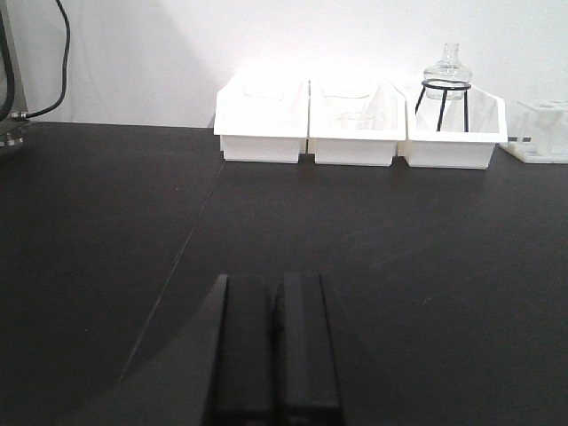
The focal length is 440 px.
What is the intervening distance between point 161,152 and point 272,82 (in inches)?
10.40

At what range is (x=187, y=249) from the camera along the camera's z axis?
489mm

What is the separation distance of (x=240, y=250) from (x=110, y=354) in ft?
0.59

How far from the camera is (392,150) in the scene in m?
0.72

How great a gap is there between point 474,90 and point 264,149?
15.27 inches

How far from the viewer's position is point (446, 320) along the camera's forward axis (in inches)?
15.27

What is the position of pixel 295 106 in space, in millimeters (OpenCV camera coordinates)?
(37, -142, 737)

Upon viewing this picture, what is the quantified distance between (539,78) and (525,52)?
0.199 ft

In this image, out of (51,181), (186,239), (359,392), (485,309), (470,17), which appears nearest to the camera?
(359,392)

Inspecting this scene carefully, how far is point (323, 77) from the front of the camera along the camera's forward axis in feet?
2.90

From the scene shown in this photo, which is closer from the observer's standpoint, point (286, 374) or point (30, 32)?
point (286, 374)

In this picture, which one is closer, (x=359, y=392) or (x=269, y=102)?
(x=359, y=392)

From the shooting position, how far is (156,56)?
34.85 inches

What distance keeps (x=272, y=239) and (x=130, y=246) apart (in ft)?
0.53

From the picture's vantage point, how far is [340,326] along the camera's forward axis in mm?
93

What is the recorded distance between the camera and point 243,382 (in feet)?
0.26

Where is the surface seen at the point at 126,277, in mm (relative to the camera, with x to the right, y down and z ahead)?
(-148, 86, 440)

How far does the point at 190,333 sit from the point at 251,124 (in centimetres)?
68.3

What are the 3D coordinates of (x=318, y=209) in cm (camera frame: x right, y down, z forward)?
(5.9, 2.5, 58.7)

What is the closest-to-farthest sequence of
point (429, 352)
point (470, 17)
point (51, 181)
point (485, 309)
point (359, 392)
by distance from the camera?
point (359, 392), point (429, 352), point (485, 309), point (51, 181), point (470, 17)

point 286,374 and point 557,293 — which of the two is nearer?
point 286,374

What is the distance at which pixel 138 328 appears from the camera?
37.3 cm

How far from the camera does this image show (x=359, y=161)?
0.74 m
